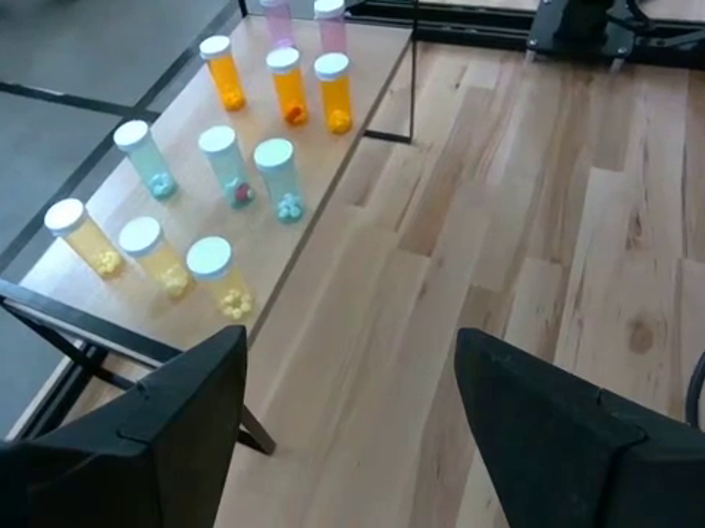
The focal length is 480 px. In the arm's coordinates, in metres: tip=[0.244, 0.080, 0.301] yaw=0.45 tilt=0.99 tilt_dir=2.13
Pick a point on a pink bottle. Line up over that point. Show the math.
Pink bottle: at (282, 28)
Going straight down, the gripper lands: below the picture
Offset right in the picture ≈ -0.067 m
Offset up in the picture ≈ 0.419 m
Picture right, in the arm's axes = (cos(yaw), sin(yaw)) = (cos(0.45), sin(0.45)) = (0.900, 0.435)
Picture up, in the arm's axes = (-sin(yaw), cos(yaw)) = (-0.435, 0.900)
Move = offset right × picture right + offset up × picture up = -0.067 × (0.900, 0.435) + 0.419 × (-0.435, 0.900) = (-0.243, 0.348) m
New position = tip + move = (0.244, 0.080) + (-0.243, 0.348) = (0.001, 0.428) m
Length of the move = √((-0.243)² + 0.348²) = 0.424 m
Lined up before the move (within 0.02 m)? 0.424 ≥ 0.02, so no
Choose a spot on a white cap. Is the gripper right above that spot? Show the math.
White cap: at (212, 250)
Going straight down, the gripper lands: below the picture
Offset right in the picture ≈ -0.089 m
Offset up in the picture ≈ 0.122 m
Picture right, in the arm's axes = (cos(yaw), sin(yaw)) = (cos(0.45), sin(0.45)) = (0.900, 0.435)
Picture up, in the arm's axes = (-sin(yaw), cos(yaw)) = (-0.435, 0.900)
Move = offset right × picture right + offset up × picture up = -0.089 × (0.900, 0.435) + 0.122 × (-0.435, 0.900) = (-0.133, 0.071) m
New position = tip + move = (0.244, 0.080) + (-0.133, 0.071) = (0.111, 0.151) m
Length of the move = √((-0.133)² + 0.071²) = 0.151 m
Lined up (within 0.02 m)? 0.151 ≥ 0.02, so no
